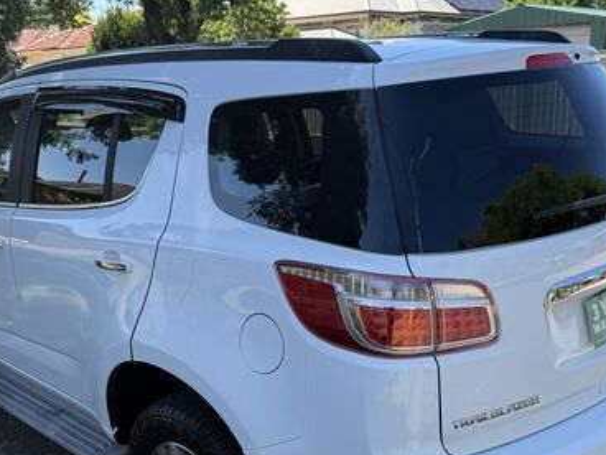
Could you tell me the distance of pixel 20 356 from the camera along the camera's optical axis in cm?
376

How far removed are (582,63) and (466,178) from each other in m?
0.90

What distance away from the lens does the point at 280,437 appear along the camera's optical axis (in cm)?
233

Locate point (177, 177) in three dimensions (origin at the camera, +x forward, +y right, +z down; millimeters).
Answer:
(2778, -429, -169)

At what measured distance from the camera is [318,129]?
7.78ft

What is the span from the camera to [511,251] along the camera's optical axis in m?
2.28

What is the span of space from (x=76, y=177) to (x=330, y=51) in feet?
4.45

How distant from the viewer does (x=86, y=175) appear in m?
3.25

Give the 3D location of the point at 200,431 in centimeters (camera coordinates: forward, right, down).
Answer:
(259, -34, 66)

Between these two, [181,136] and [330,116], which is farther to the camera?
[181,136]

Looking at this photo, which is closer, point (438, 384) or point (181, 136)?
point (438, 384)

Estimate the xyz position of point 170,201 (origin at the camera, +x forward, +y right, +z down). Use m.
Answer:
(2.77, -0.45, -0.09)

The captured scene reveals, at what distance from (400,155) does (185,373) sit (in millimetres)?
987

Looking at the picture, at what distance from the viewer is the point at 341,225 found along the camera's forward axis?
2.27m

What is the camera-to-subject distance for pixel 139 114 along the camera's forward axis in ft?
9.94

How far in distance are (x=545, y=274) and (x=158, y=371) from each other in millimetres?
1379

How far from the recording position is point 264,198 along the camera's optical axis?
2506 millimetres

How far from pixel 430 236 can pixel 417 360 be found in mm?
338

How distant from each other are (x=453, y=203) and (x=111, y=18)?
29.3m

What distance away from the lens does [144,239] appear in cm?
282

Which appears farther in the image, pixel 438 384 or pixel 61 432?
pixel 61 432

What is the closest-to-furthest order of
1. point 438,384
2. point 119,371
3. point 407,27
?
1. point 438,384
2. point 119,371
3. point 407,27

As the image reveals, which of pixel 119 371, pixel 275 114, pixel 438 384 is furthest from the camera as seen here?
pixel 119 371
